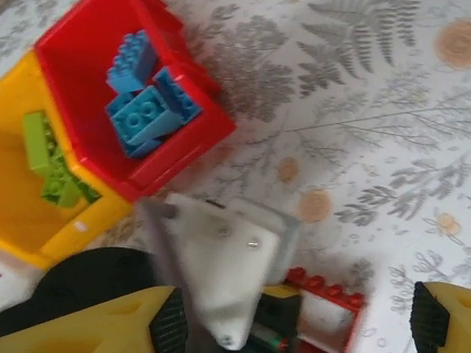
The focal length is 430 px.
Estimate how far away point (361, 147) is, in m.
0.35
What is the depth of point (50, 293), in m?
0.14
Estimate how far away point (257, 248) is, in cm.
22.7
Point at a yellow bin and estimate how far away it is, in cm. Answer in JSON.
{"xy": [39, 231], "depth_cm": 41.9}
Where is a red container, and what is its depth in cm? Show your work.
Pixel: (77, 48)
Edges: (68, 12), (188, 165)
Apparent size = sqrt((188 - 68)^2 + (165 - 12)^2) = 194 px
True size ≈ 18.4 cm
Distance from the camera = focal length * true size / apparent size = 430 * 18.4 / 194 = 40.8 cm
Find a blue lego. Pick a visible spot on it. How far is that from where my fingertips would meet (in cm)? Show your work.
Where the fingertips would meet: pixel (298, 303), depth ≈ 9.3 cm
Blue lego: pixel (129, 73), depth ≈ 40.0 cm
Forward = object depth - fingertip depth = 40.0 - 9.3 = 30.7 cm
Right of the fingertips ≈ -15.6 cm
Down from the fingertips ≈ -10.0 cm
Straight-line distance = sqrt(forward^2 + right^2 + down^2) = sqrt(30.7^2 + (-15.6)^2 + (-10.0)^2) = 35.9 cm
